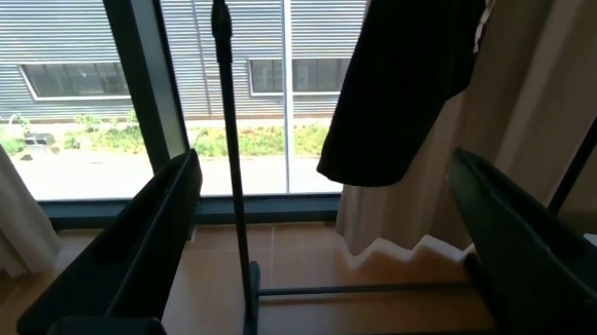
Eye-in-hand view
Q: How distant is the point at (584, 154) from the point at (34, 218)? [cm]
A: That's roughly 145.1 cm.
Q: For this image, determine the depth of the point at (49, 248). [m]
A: About 1.048 m from the camera.
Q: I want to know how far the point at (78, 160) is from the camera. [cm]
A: Looks like 154.0 cm.
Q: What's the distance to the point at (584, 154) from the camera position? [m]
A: Estimated at 0.694 m.
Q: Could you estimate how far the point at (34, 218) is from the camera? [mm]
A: The depth is 1013 mm.
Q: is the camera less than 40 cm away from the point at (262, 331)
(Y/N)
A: N
